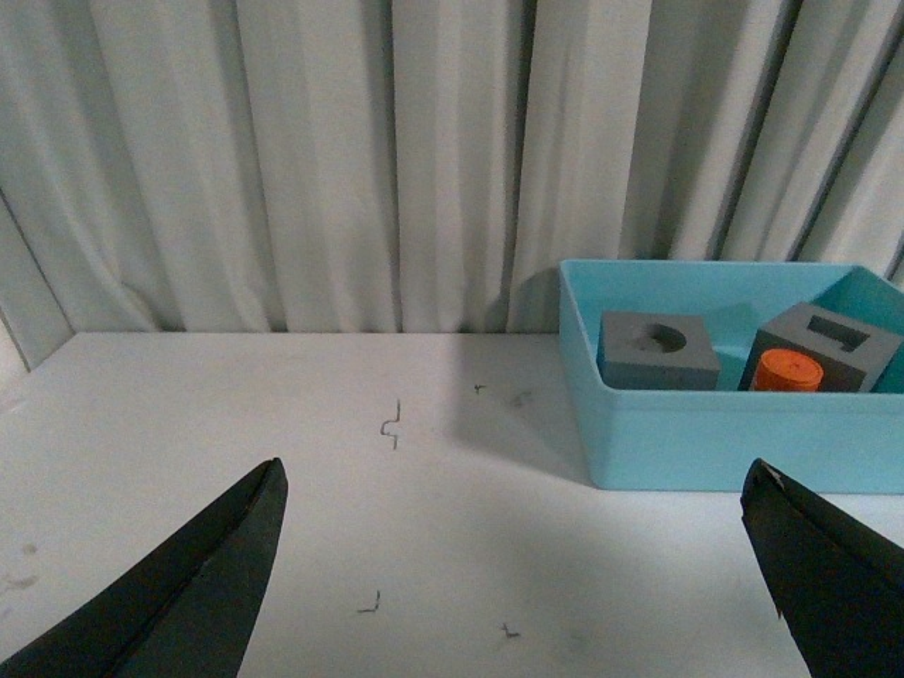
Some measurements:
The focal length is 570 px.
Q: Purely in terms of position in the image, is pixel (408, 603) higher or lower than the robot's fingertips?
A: lower
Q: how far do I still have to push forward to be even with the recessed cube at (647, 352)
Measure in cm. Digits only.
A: 32.7
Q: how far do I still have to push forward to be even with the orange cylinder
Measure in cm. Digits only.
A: 31.1
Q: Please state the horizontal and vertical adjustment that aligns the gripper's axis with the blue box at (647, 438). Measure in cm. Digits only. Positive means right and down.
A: [13.5, 19.5]
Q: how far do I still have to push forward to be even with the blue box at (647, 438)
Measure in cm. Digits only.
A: 24.7
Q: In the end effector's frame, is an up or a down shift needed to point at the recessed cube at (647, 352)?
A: down
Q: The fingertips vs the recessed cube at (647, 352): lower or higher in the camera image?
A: lower
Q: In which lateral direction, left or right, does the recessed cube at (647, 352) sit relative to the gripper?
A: right
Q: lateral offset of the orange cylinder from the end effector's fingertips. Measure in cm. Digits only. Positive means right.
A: 26.3
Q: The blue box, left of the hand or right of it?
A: right
